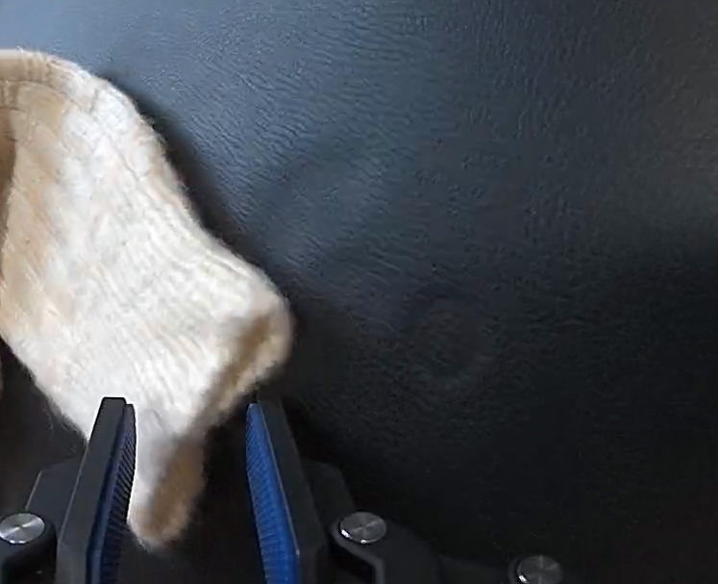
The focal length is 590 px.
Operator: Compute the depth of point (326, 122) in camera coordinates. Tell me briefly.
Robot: From the viewpoint of this photo, point (326, 122) is 0.121 metres away.
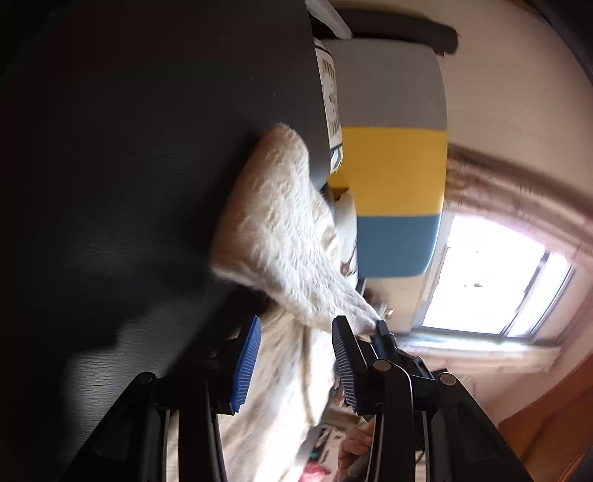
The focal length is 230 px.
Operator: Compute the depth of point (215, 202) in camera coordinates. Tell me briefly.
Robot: From the viewpoint of this photo, point (215, 202) is 0.139 metres away.
